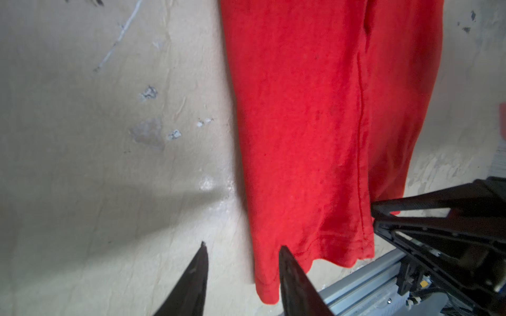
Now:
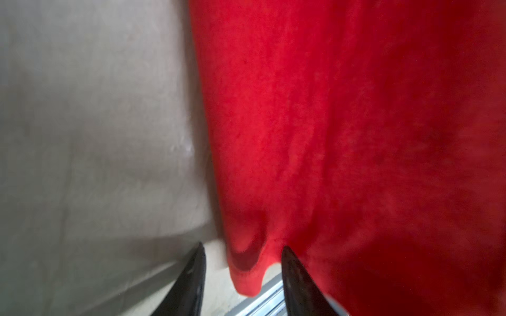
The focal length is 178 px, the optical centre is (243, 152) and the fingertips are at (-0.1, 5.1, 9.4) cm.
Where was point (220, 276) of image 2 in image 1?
[249, 290]
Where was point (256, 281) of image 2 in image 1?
[275, 289]
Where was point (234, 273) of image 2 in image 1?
[258, 286]
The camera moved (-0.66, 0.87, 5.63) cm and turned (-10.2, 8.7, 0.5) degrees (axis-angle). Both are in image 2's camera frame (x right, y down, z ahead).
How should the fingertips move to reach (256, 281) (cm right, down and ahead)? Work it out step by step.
Match in image 1: (275, 289)
Lens distortion: small, but non-square pixels can throw off triangulation
Depth ~ 10.8 cm
Right of the camera ~ 0.8 cm
Down from the camera ~ 7.4 cm
Offset = (right, down, depth) - fingertips = (0.8, 7.4, 10.8) - (-0.1, 5.1, 9.4) = (0.9, 2.3, 1.4) cm
Between the fingers? no
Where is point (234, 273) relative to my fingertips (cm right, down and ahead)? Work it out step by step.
Match in image 1: (258, 286)
Lens distortion: small, but non-square pixels can throw off triangulation
Depth ~ 10.2 cm
Right of the camera ~ -0.5 cm
Down from the camera ~ 6.5 cm
Offset = (right, down, depth) - fingertips = (-0.5, 6.5, 10.2) - (-0.1, 5.1, 9.4) = (-0.4, 1.4, 0.8) cm
Between the fingers? maybe
